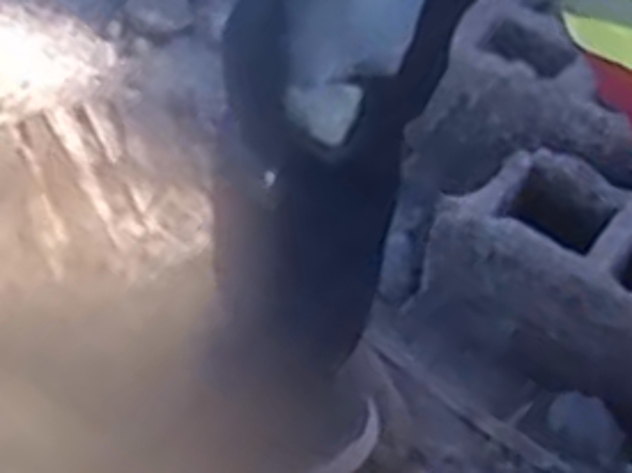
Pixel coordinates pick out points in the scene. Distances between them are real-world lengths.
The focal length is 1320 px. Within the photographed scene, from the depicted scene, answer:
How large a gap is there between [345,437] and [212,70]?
508 millimetres

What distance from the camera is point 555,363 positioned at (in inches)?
47.30

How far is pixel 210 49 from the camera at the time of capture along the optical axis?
1.527 metres

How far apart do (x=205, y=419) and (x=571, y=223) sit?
0.374 m

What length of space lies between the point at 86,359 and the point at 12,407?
79 millimetres

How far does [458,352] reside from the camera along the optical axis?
4.089 ft

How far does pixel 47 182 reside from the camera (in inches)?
54.24

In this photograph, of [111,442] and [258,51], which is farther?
[111,442]

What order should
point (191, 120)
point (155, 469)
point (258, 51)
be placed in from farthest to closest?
point (191, 120), point (155, 469), point (258, 51)

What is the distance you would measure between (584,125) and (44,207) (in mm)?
542

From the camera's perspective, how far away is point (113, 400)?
1192 mm

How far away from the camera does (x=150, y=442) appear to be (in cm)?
116.4

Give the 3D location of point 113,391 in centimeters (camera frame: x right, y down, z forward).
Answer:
(-18.0, 13.9, 119.7)

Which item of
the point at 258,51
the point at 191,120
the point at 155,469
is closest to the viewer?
the point at 258,51

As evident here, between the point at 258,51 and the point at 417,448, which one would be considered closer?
the point at 258,51

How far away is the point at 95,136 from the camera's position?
4.647 ft

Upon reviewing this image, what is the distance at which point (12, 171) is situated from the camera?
1389 millimetres

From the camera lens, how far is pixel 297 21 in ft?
2.102

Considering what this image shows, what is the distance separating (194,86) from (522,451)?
1.858 ft

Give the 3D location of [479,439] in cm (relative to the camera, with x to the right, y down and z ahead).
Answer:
(14.8, 18.4, 118.3)

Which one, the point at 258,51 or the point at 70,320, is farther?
the point at 70,320

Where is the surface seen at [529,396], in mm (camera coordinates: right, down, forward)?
(198, 149, 1210)

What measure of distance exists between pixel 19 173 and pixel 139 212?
137 mm
